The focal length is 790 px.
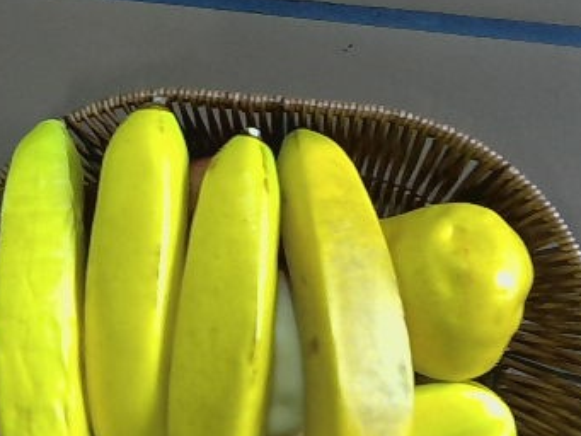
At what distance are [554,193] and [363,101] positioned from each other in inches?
4.13

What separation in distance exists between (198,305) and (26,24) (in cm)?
21.5

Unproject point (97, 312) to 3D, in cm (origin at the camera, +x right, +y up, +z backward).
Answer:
(-7.8, -3.8, -32.1)

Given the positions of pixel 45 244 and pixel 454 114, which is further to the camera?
pixel 454 114

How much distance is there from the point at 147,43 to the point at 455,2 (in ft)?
0.54

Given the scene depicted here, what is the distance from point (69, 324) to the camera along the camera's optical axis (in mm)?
322

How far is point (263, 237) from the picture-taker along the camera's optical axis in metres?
0.32

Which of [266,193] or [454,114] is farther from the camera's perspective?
[454,114]

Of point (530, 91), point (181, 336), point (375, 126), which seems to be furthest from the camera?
point (530, 91)

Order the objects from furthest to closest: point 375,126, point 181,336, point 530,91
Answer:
point 530,91 → point 375,126 → point 181,336

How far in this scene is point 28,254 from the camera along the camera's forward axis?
0.33 m

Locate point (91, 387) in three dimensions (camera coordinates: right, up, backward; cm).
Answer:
(-8.1, -6.9, -32.4)

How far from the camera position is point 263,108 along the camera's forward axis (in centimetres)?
36.9

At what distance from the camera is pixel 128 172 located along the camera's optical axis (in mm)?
328

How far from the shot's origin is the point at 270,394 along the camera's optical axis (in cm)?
32.9

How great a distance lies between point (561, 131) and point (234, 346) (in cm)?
20.1

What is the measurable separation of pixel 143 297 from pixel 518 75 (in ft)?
0.71

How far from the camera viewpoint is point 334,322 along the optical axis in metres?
0.31

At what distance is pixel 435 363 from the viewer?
342 millimetres

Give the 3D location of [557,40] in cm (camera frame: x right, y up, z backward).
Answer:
(13.3, 8.9, -39.3)

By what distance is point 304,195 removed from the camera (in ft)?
1.10

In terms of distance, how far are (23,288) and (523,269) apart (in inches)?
8.15

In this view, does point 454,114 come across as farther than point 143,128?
Yes
